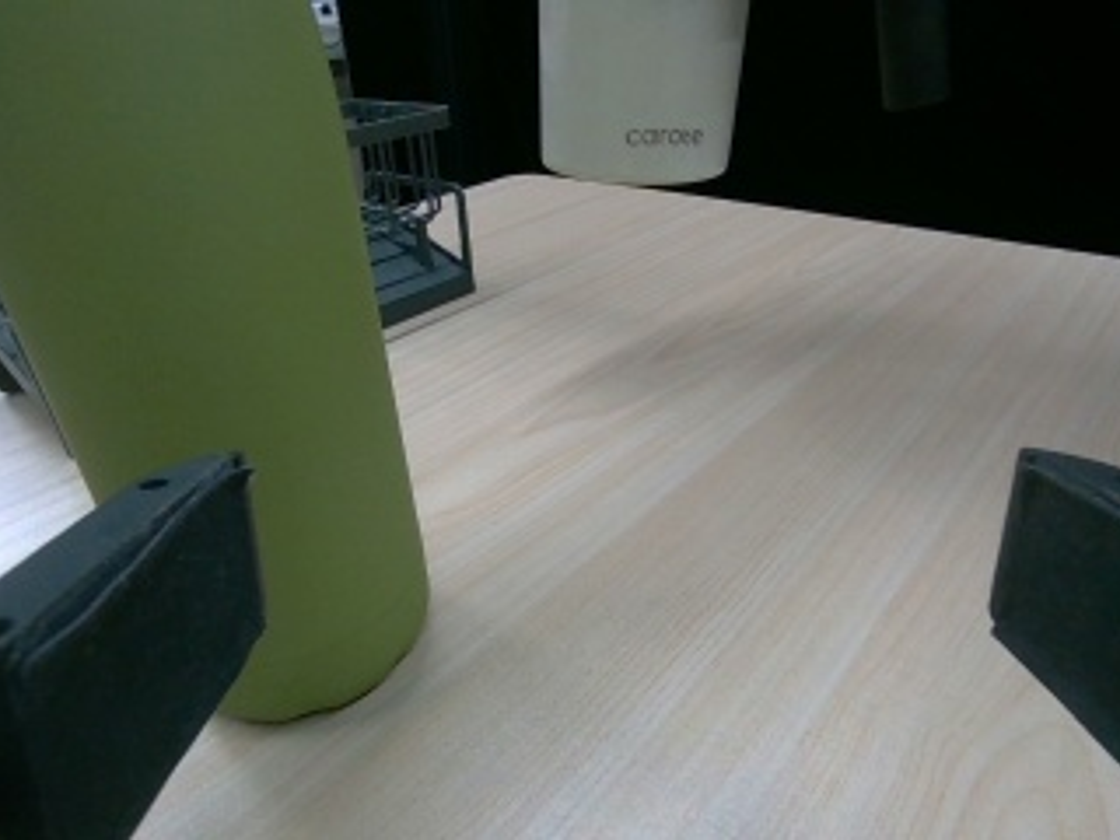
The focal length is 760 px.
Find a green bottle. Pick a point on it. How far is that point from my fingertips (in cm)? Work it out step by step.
Where the fingertips would meet: at (631, 470), depth ~ 11.4 cm
Green bottle: at (138, 131), depth ~ 12.1 cm
Forward = object depth - fingertip depth = 12.1 - 11.4 = 0.7 cm
Right of the fingertips ~ -7.9 cm
Down from the fingertips ~ -5.4 cm
Total distance = sqrt(forward**2 + right**2 + down**2) = sqrt(0.7**2 + (-7.9)**2 + (-5.4)**2) = 9.6 cm
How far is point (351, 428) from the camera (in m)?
0.164
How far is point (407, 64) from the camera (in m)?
1.248
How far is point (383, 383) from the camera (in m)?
0.175
